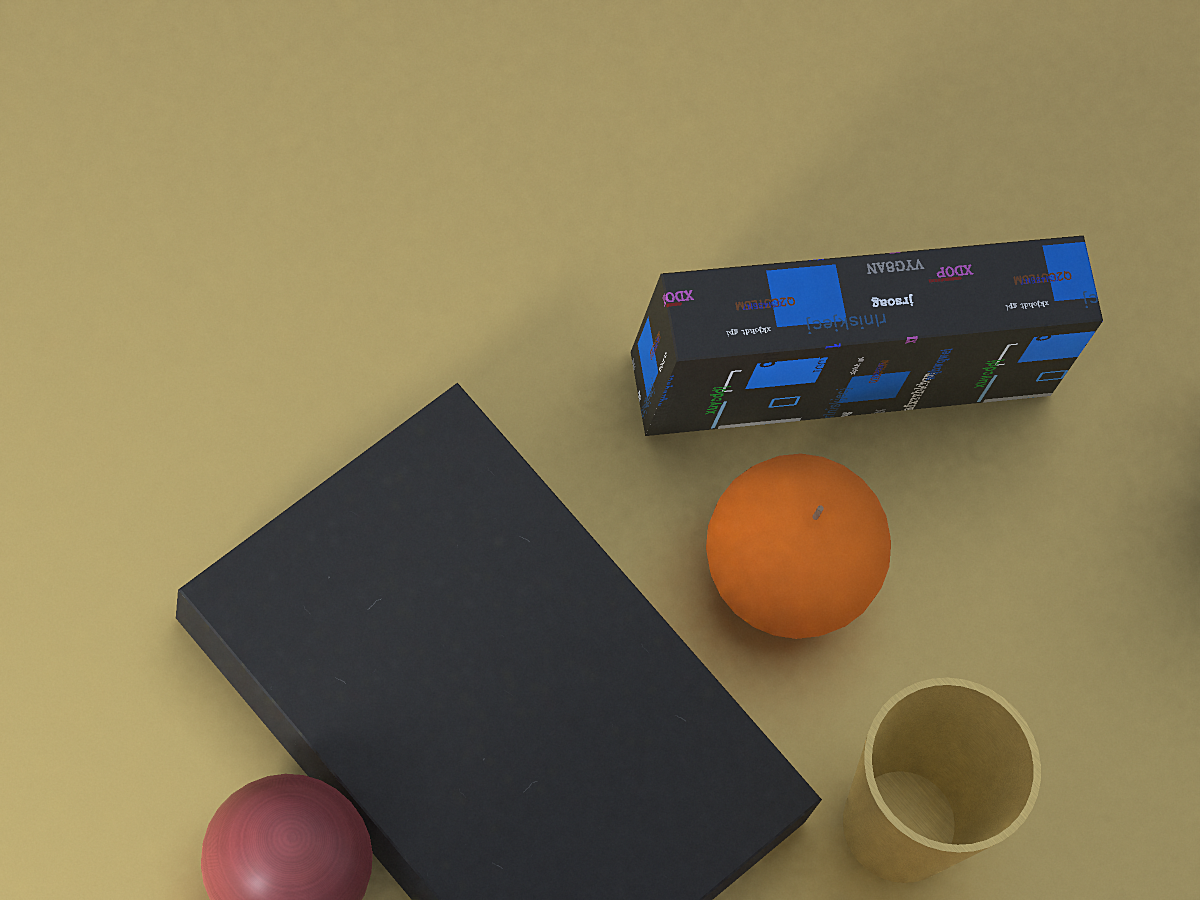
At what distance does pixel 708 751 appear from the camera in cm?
136.8

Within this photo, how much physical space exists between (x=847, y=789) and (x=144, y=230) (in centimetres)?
38.0

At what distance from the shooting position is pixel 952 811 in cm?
140.9

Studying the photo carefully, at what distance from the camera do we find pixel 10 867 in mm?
1349

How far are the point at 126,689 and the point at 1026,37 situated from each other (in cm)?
50.9

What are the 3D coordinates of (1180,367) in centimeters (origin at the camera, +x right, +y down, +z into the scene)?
(25.5, -3.6, 150.2)

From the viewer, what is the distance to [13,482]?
4.616 feet

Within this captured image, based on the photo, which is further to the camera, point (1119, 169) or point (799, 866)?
point (1119, 169)

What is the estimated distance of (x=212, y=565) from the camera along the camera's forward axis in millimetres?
1367

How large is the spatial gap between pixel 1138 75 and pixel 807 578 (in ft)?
1.078

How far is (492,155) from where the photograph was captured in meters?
1.492

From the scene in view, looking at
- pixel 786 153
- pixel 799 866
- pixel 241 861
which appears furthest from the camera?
pixel 786 153

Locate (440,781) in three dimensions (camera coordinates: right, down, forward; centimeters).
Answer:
(-6.3, 13.1, 134.7)

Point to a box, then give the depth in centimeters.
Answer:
[489,682], 136.5 centimeters

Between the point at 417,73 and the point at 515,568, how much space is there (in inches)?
9.77

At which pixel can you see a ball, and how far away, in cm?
[286, 843], 130.0 cm

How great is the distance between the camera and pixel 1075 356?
144.6cm

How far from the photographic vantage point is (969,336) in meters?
1.404
